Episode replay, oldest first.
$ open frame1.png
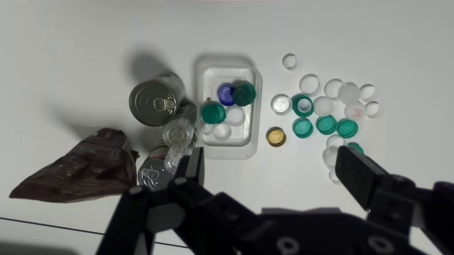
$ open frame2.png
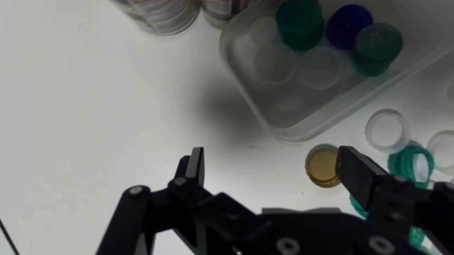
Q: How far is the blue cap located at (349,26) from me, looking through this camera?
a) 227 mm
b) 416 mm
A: a
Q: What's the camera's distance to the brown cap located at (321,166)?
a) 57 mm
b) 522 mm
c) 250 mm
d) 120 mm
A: c
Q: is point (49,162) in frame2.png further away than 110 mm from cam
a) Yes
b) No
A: a
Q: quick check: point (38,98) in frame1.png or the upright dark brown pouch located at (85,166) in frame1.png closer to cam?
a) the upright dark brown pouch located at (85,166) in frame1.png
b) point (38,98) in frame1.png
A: a
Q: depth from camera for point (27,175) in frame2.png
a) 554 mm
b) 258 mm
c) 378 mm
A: b
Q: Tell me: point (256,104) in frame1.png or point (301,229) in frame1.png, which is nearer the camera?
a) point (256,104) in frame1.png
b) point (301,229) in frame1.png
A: b
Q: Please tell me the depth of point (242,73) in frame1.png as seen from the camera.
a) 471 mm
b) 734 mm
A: a
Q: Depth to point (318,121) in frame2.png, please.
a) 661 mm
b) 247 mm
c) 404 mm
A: b
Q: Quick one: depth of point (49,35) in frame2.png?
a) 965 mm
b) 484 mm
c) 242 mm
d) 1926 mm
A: c
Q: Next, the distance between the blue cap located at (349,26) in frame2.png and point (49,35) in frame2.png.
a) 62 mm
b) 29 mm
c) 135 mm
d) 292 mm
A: d
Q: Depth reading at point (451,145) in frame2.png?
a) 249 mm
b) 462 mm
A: a
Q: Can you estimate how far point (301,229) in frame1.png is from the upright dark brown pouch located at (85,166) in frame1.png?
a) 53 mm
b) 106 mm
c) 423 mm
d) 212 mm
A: c
